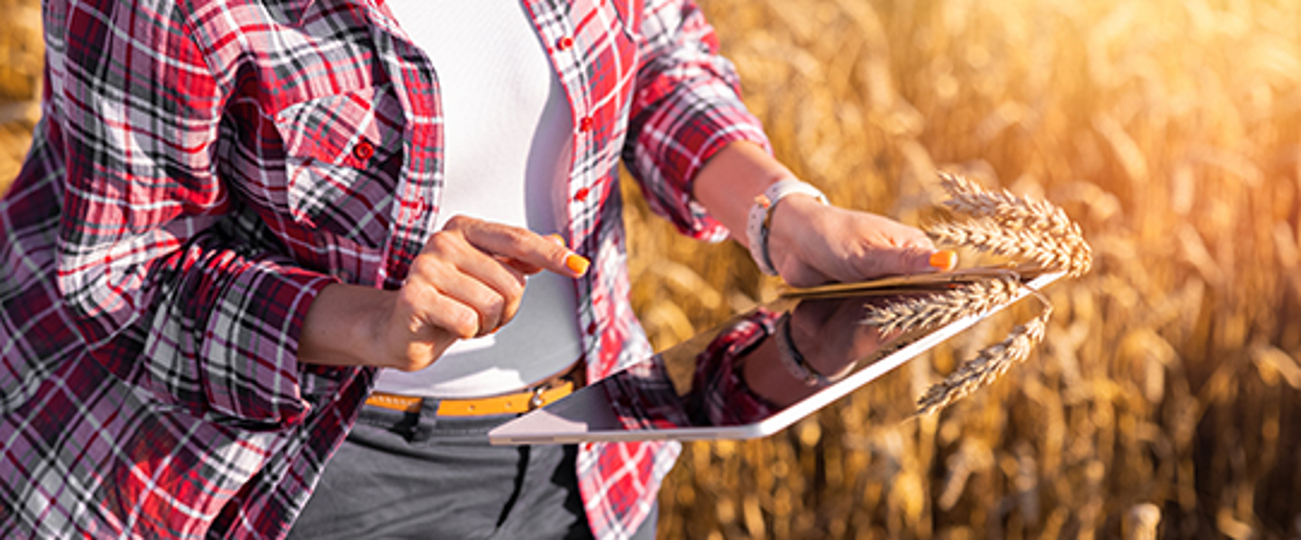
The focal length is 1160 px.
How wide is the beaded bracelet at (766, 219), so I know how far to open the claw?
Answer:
5 centimetres.
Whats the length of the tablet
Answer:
27 centimetres.
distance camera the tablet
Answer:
55 centimetres.
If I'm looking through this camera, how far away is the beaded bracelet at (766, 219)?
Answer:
64 centimetres.
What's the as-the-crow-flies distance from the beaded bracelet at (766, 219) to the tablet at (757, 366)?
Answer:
12 centimetres.
